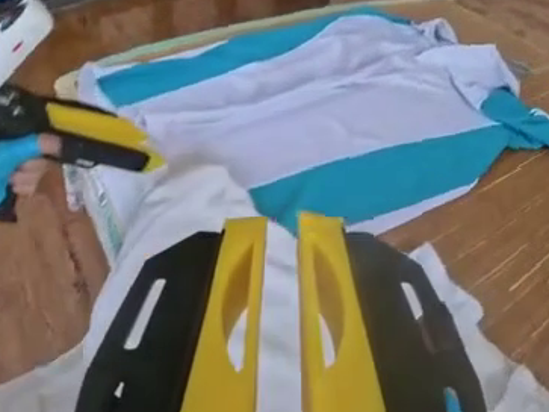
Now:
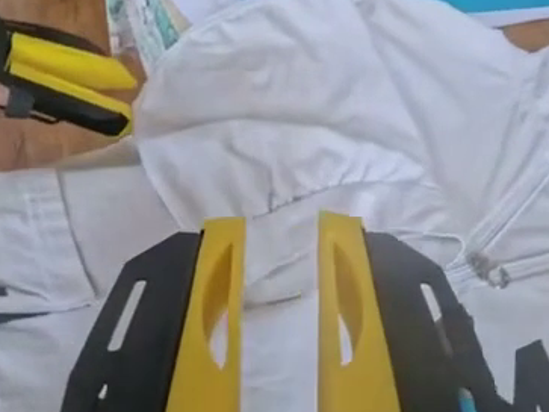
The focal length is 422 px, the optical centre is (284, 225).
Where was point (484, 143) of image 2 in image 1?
hidden
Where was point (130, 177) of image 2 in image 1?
hidden
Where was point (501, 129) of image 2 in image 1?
hidden
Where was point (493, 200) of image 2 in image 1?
hidden
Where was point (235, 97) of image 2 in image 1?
hidden
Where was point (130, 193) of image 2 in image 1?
out of view
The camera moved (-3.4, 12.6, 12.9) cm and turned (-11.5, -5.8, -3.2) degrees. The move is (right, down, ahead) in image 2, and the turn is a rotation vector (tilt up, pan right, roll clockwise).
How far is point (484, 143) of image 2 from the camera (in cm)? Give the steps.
In image 1: hidden, so can't triangulate
Estimated depth ≈ 32.3 cm
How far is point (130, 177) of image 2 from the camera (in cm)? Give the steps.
In image 1: hidden, so can't triangulate
Estimated depth ≈ 30.9 cm
